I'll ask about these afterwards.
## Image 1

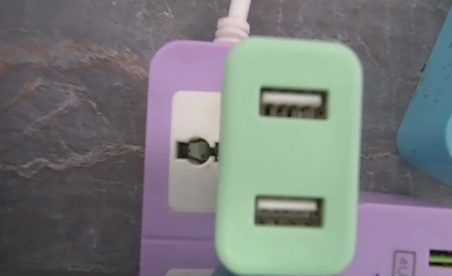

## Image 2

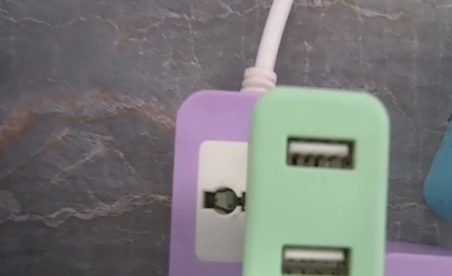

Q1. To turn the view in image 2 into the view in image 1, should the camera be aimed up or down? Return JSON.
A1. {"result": "down"}

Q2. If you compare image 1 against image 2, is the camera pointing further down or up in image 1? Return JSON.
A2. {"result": "down"}

